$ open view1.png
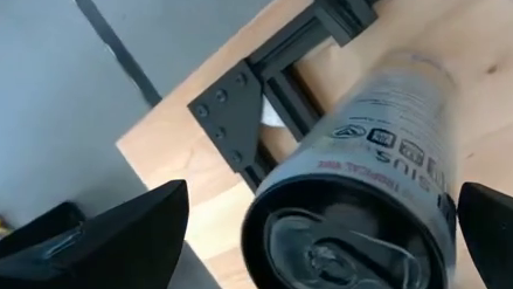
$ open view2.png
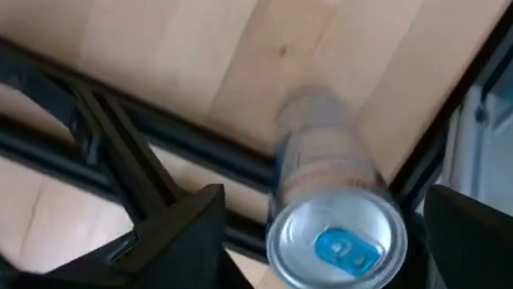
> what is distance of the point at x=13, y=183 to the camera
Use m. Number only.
0.302
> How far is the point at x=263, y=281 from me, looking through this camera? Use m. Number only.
0.324
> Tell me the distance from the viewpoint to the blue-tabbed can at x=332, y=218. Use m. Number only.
0.149
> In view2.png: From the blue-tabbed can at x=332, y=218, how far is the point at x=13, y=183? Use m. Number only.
0.266
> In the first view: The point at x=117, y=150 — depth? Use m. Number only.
1.572
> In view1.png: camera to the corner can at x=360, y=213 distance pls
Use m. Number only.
0.086
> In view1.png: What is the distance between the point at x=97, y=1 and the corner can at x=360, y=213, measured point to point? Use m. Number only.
1.472
